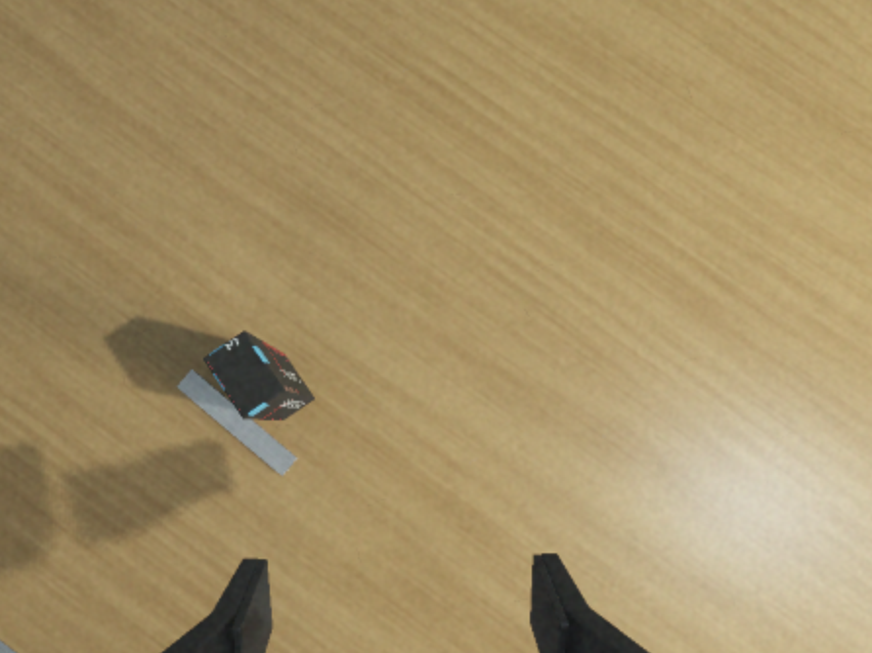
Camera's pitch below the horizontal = 81°
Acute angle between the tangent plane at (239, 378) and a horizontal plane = 0°
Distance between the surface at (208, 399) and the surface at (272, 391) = 0.101 m
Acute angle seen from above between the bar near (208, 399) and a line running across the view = 39°
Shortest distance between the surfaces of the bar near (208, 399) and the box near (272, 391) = 0.011 m
